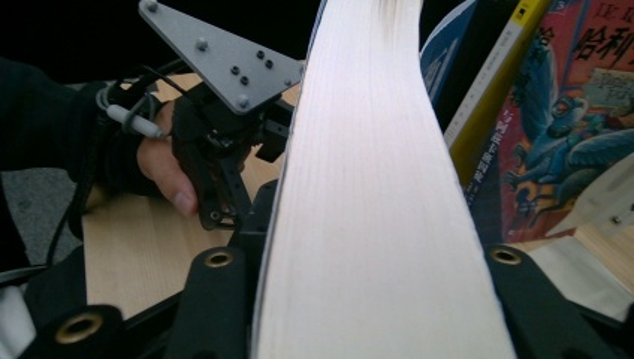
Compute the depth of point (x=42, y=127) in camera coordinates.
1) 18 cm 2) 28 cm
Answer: 2
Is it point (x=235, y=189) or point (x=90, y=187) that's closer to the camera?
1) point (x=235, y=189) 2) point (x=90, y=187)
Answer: 1
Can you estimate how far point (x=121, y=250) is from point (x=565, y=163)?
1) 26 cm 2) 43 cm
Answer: 2
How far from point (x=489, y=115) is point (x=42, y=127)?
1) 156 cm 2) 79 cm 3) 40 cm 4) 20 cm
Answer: 3
